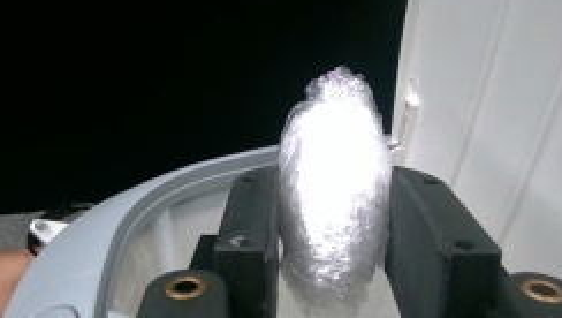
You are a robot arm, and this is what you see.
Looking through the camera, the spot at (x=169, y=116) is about 115.3 cm away.
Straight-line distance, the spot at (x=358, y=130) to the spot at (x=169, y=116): 109.2 cm.
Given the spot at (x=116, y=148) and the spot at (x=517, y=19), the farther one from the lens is the spot at (x=116, y=148).
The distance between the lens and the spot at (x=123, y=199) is 22.1 cm.
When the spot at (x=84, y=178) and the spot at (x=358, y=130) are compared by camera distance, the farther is the spot at (x=84, y=178).
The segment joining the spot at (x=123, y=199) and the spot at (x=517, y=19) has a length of 16.8 cm.
